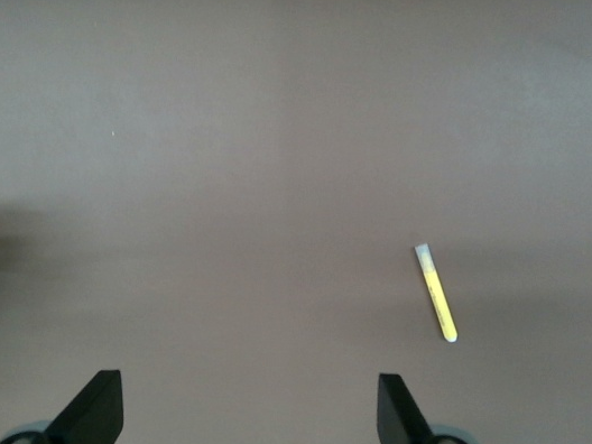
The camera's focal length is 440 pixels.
Q1. Using depth, how far is the surface at (443,278) from the surface at (88,172)? Measure in m.
A1. 0.477 m

Q2. How far off is the surface at (308,37) from whoever took this picture? Measure in m.
A2. 0.529 m

Q3. how far away is the surface at (569,120) from the surface at (80,236)
Measure in m.
A3. 0.634 m

